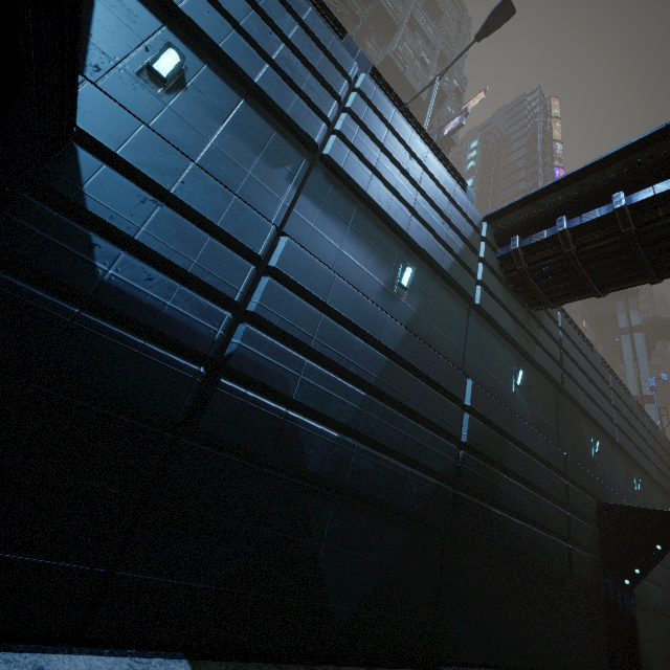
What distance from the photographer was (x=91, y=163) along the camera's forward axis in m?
4.27

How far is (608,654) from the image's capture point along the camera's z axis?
1023 centimetres

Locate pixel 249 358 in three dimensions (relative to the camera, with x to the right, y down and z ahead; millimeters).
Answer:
(-1284, 355, 5043)

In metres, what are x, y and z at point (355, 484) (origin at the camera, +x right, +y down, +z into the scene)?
(0.35, 2.56, 5.76)

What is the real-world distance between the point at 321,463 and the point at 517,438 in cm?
697

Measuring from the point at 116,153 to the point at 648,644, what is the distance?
22641 millimetres

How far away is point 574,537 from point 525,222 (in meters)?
10.1

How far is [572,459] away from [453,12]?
7527 cm

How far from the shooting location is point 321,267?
6348 mm

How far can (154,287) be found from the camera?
4.42 metres

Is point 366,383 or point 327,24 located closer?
point 366,383

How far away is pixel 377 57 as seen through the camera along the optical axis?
34688mm

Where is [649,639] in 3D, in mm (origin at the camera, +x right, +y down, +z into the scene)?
(12435, 12021, 13242)

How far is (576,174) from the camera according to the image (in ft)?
31.7

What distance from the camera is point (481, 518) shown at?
7758mm

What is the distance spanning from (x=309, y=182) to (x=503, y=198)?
191 ft

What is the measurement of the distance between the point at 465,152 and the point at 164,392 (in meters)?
77.1

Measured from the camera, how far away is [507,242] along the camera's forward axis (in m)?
11.4

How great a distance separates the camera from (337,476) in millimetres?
5566

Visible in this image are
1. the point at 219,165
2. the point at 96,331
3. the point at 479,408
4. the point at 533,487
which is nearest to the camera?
the point at 96,331

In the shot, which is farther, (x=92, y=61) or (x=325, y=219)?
(x=325, y=219)

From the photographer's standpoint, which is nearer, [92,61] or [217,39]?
[92,61]

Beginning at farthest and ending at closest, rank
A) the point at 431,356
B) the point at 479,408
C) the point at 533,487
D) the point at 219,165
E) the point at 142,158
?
the point at 533,487 → the point at 479,408 → the point at 431,356 → the point at 219,165 → the point at 142,158
